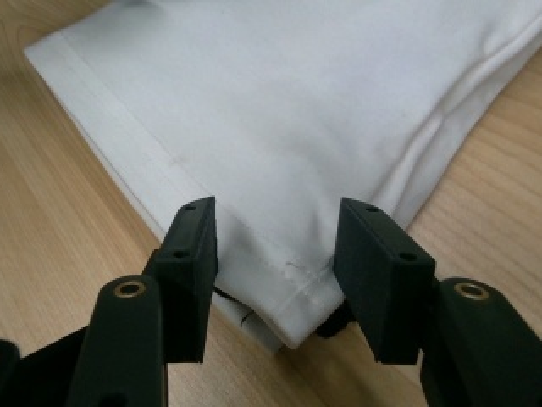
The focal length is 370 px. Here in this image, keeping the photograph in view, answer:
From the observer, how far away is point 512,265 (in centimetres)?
12.0

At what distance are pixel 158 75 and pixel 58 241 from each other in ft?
0.300

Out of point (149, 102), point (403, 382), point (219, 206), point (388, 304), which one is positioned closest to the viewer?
point (388, 304)

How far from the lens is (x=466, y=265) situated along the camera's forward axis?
0.122 meters

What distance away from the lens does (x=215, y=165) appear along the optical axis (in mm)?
142

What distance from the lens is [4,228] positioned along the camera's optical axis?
0.152 meters

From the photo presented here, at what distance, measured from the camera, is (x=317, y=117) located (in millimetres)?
147

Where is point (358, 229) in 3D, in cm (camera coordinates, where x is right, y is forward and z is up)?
(1.9, 8.5, -0.6)

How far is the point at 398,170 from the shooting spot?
12.4 centimetres

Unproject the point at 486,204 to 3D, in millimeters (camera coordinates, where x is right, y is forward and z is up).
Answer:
(73, 131, 0)

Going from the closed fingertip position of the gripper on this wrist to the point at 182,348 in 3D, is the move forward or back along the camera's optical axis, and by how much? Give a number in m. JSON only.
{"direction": "back", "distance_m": 0.041}

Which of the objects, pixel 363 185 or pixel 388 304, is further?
pixel 363 185

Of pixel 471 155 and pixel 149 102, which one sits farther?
pixel 149 102

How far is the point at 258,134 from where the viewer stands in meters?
0.147

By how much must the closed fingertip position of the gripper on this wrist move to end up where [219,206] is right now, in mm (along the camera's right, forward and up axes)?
(-18, 14, 6)

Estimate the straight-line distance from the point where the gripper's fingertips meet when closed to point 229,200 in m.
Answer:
0.022

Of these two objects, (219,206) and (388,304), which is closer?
(388,304)

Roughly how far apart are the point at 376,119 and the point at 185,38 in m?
0.112

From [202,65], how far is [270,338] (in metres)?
0.132

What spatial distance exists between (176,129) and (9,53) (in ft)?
0.498

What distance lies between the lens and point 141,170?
0.492ft

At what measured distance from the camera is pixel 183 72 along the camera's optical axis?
0.177m

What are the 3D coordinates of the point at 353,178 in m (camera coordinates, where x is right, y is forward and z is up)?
(0.027, 0.123, 0.008)

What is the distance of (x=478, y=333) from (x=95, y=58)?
0.208 meters

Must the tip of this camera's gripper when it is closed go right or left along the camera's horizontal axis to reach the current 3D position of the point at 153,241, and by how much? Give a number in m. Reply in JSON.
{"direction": "left", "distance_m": 0.045}

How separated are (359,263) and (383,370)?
0.147ft

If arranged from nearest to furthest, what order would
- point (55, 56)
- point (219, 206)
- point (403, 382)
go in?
point (403, 382), point (219, 206), point (55, 56)
